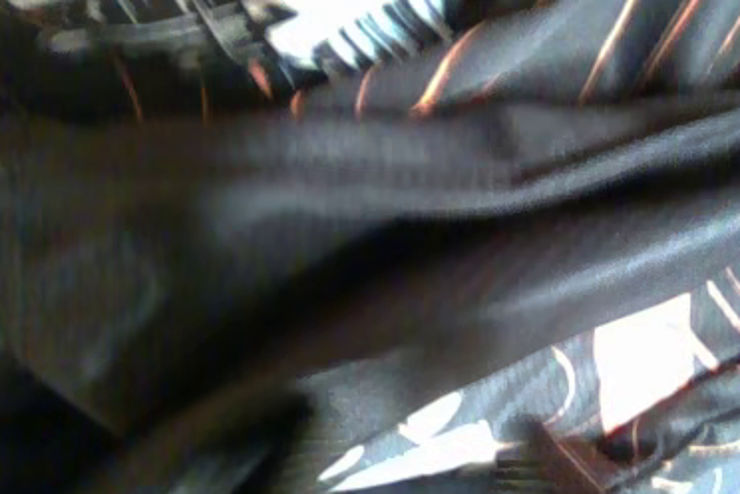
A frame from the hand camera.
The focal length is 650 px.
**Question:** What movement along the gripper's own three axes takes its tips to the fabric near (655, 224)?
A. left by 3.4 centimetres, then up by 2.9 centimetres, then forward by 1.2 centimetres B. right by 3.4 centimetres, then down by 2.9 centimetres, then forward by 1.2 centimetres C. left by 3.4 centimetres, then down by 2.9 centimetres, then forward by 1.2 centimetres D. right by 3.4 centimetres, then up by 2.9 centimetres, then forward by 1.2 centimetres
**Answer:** D

